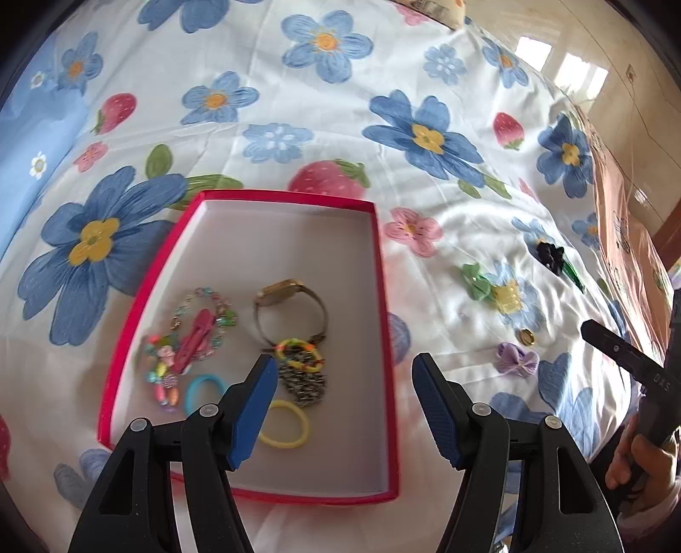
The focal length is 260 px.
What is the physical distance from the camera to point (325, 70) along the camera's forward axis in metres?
0.362

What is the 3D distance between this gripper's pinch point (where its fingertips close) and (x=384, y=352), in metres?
0.068

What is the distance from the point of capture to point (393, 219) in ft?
1.061

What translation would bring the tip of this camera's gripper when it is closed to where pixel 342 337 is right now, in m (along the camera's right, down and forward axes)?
(-0.001, 0.004, 0.086)

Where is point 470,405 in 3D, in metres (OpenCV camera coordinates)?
(0.042, 0.039, 0.076)

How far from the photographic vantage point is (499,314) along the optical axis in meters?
0.269

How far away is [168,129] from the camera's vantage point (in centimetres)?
31.3

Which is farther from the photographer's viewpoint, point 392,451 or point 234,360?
point 234,360

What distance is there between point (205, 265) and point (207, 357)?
0.099m

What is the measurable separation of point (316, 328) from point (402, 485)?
0.466 feet

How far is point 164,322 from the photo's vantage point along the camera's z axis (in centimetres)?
19.3

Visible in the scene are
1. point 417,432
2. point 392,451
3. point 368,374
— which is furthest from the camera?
point 368,374

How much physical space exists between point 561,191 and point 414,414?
0.800m

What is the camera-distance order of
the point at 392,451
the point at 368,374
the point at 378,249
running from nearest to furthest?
1. the point at 392,451
2. the point at 368,374
3. the point at 378,249

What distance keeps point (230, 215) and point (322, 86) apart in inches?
13.02

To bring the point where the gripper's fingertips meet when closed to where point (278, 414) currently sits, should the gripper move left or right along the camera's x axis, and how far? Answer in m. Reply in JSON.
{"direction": "left", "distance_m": 0.047}

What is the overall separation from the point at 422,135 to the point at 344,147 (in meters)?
0.204

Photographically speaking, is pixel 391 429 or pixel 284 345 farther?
pixel 284 345

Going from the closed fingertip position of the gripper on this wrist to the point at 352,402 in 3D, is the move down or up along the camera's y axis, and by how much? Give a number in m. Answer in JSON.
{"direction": "down", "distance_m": 0.048}

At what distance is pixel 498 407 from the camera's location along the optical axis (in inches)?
7.48

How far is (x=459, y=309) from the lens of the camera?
0.851 feet

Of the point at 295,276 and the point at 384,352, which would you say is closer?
the point at 384,352

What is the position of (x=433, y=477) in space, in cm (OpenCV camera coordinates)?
(6.3, 13.4, 14.7)

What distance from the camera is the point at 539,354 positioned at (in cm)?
24.2

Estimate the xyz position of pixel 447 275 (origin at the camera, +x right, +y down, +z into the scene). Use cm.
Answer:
(11.6, -1.8, 28.4)

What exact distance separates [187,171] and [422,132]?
0.454 metres

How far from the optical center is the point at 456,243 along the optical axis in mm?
321
